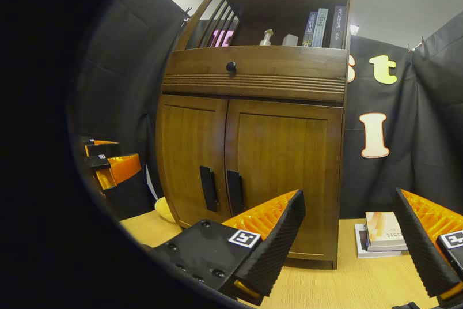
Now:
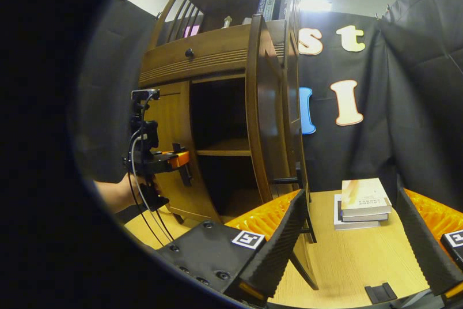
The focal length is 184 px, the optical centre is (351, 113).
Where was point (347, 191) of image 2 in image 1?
[372, 223]
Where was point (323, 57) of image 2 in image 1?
[355, 86]
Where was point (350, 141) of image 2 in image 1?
[373, 173]
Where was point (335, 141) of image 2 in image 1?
[358, 172]
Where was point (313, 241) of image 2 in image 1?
[335, 267]
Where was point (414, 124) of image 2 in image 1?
[439, 162]
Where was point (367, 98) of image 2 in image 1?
[393, 133]
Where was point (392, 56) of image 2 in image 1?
[422, 92]
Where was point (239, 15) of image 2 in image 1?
[282, 29]
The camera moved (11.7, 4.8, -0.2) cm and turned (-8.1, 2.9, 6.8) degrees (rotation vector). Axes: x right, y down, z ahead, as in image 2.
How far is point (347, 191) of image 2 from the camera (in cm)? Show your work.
Match in image 1: (372, 223)
Lens distortion: too large to triangulate
Depth: about 67.6 cm
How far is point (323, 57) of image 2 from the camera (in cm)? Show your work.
Match in image 1: (355, 86)
Lens distortion: too large to triangulate
Depth: about 114.8 cm
